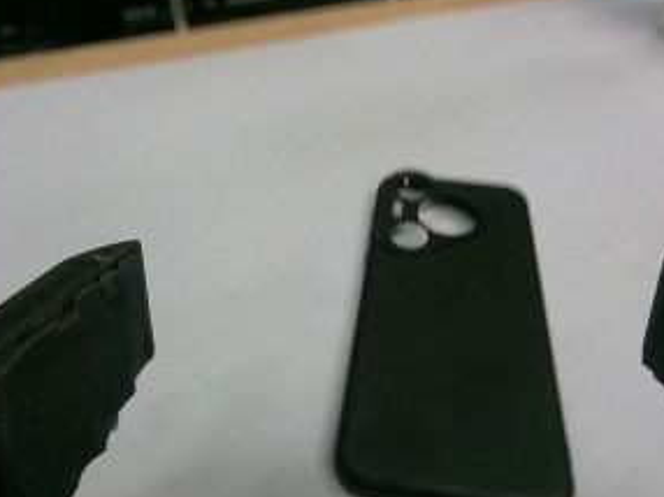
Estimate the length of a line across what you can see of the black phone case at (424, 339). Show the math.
True size ~ 7.6 cm
Edge pixels: (355, 329), (551, 358)
Size in the image = sqrt((551 - 355)**2 + (358 - 329)**2) = 198 px
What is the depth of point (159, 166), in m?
0.29
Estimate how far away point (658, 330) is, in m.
0.09
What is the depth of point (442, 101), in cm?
34.7
